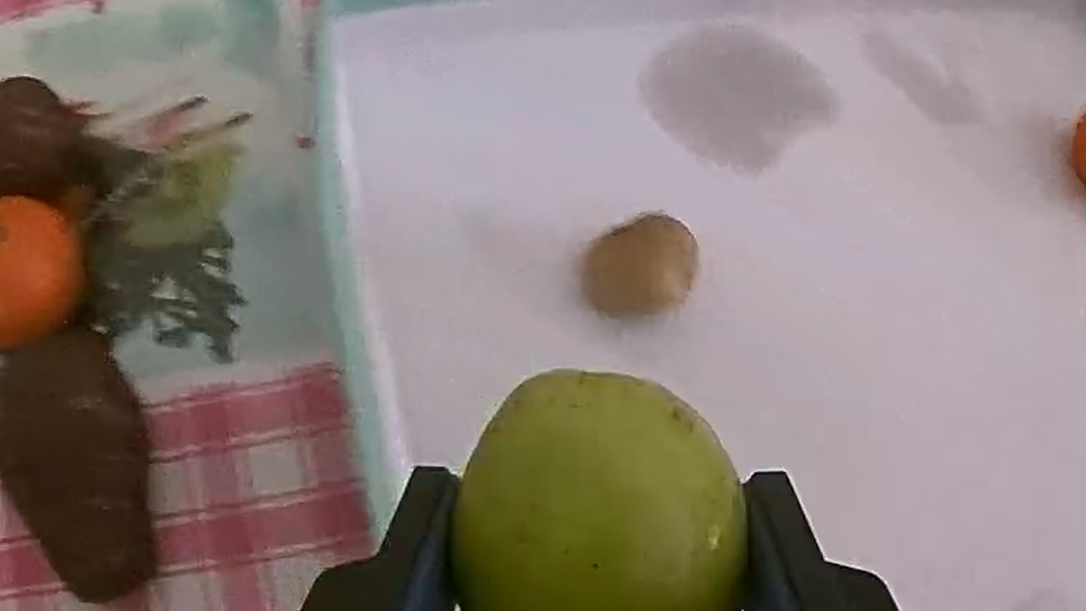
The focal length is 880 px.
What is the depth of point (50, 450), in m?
0.149
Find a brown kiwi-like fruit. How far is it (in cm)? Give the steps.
Pixel: (641, 269)
Edge pixels: (581, 265), (697, 265)
Size in the image = 697 - 581 = 116 px
True size ~ 2.7 cm
Distance = focal length * true size / size in the image = 880 * 2.7 / 116 = 20.5 cm
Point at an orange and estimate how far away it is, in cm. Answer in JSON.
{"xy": [13, 256], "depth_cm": 16.6}
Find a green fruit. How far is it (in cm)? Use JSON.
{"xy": [601, 521], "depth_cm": 9.5}
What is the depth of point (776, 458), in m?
0.201
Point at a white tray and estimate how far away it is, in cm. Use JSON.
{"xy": [1030, 405], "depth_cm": 21.8}
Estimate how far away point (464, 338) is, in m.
0.202
